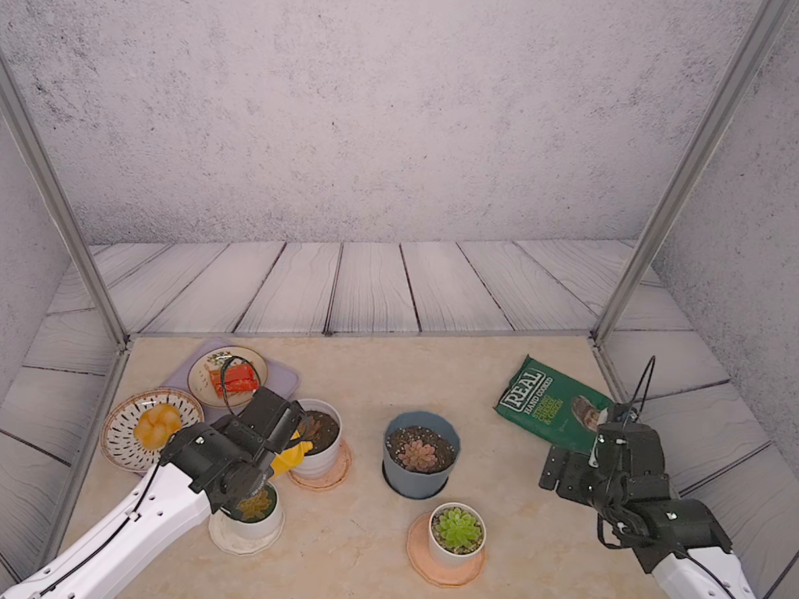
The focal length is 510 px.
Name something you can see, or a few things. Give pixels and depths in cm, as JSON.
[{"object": "blue-grey pot pink succulent", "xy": [421, 451], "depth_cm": 89.8}, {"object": "small white pot green succulent", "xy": [457, 530], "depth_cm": 79.9}, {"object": "green chips bag", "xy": [564, 408], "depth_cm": 105.4}, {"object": "lavender placemat", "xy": [282, 381], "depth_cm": 114.7}, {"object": "left frame post", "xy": [42, 155], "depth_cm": 91.6}]
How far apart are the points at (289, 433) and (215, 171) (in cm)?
60.5
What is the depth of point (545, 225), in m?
1.052
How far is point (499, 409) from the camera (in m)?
1.067
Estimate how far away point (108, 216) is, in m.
1.029
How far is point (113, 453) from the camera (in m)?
0.994
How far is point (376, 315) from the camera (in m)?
1.229
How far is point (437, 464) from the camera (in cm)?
90.4
